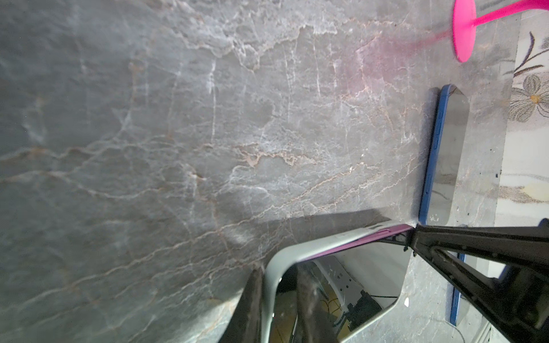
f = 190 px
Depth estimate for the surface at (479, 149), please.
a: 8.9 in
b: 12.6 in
b

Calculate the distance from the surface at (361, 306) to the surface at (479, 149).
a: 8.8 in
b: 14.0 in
b

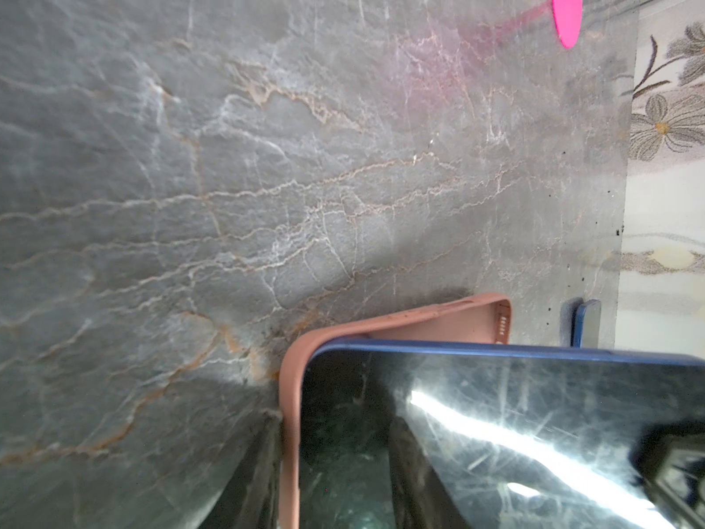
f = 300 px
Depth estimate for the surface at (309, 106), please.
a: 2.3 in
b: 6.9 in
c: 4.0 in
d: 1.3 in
c

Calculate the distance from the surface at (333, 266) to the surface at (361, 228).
0.8 in

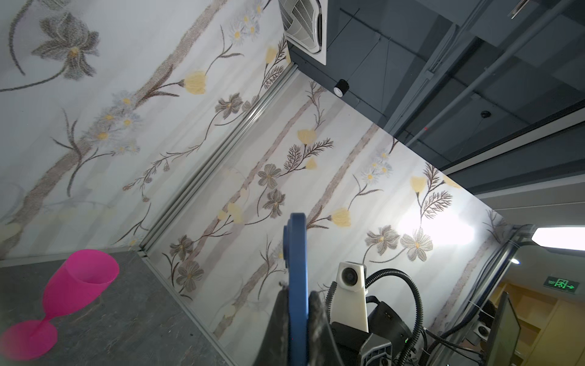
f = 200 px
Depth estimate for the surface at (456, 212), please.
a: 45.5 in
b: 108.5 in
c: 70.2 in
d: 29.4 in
d

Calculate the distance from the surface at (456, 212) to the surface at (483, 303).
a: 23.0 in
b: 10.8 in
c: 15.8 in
b

